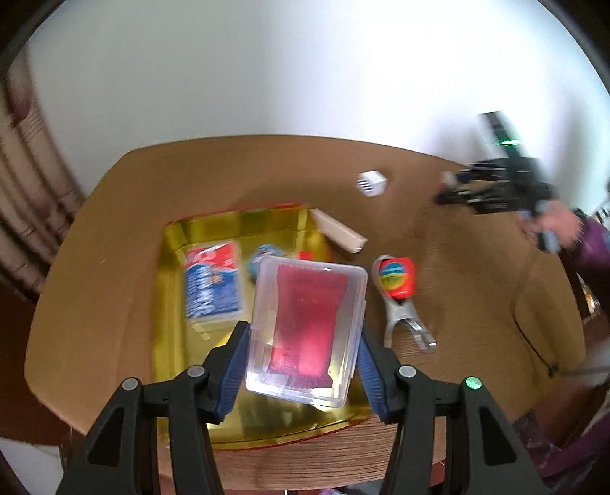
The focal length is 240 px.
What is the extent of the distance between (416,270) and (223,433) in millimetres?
315

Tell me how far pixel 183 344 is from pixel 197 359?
2.4cm

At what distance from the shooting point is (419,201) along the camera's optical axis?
391 millimetres

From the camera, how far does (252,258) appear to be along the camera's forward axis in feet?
0.874

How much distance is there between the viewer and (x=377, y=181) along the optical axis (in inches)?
14.13

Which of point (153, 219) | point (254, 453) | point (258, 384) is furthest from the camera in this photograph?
point (153, 219)

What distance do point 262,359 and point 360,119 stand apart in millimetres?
495

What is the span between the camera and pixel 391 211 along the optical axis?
1.200ft

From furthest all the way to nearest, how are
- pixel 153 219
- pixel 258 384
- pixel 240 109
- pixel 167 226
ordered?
pixel 240 109, pixel 153 219, pixel 167 226, pixel 258 384

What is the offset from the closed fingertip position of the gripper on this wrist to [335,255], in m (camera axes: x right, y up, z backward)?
(0.042, 0.040, -0.178)

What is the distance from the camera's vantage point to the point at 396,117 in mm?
408

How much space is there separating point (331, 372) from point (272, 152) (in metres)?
0.442

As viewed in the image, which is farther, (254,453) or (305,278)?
(254,453)

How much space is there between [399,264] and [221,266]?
0.193m

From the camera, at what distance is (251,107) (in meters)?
0.410

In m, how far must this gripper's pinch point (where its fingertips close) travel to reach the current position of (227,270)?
0.132

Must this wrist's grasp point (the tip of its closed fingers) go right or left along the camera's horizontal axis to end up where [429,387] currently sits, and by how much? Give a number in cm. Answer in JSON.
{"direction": "right", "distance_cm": 4.4}

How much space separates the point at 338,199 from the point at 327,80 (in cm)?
24.8

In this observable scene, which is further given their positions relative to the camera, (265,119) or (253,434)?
(265,119)

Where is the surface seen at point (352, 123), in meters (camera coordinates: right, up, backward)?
(0.105, 0.295, -0.438)

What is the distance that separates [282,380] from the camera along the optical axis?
107mm

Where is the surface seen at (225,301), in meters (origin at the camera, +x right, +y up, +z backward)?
(-0.076, -0.041, -0.214)

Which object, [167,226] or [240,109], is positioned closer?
[167,226]

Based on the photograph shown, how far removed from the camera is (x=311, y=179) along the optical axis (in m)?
0.398

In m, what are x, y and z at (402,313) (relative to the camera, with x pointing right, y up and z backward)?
(0.108, -0.060, -0.237)

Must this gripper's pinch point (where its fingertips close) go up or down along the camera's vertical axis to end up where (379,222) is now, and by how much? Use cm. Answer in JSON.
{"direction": "up", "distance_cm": 9.1}

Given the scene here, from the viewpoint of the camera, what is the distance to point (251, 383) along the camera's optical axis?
0.107 metres
